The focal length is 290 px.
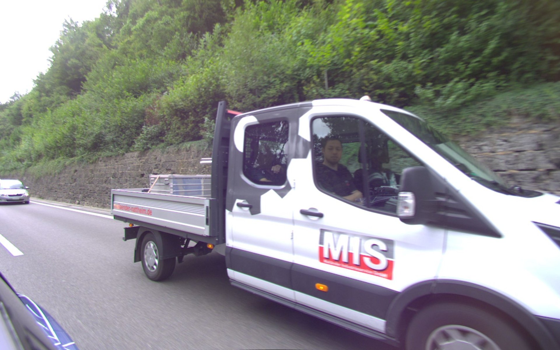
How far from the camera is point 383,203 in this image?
7.85 feet

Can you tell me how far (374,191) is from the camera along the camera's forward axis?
2.68 m

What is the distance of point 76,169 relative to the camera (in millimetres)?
19734

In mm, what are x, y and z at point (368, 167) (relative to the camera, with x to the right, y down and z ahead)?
(1272, -81, 3973)

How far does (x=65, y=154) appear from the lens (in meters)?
22.2

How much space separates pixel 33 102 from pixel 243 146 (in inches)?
2789

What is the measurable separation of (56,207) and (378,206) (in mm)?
20625

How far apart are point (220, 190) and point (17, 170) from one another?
4419 centimetres

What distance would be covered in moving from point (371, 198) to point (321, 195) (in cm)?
42

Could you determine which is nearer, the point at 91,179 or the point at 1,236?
the point at 1,236

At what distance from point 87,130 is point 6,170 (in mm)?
31563

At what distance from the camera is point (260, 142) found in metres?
2.95

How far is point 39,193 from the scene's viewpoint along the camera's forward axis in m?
24.6

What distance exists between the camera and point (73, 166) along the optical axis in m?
20.4

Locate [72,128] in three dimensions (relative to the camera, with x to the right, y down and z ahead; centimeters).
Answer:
(-1516, -330, 2171)

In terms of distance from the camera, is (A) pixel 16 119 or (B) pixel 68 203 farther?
(A) pixel 16 119

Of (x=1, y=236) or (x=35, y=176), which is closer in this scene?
(x=1, y=236)

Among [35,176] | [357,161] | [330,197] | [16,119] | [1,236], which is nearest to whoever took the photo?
[330,197]

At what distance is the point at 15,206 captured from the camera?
18.3 metres

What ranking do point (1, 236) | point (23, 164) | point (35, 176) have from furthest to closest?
point (23, 164)
point (35, 176)
point (1, 236)

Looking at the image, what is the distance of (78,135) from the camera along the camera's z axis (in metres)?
20.8

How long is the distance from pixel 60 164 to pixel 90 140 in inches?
288

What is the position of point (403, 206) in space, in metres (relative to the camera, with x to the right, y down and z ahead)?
(1.06, 0.26, 2.41)
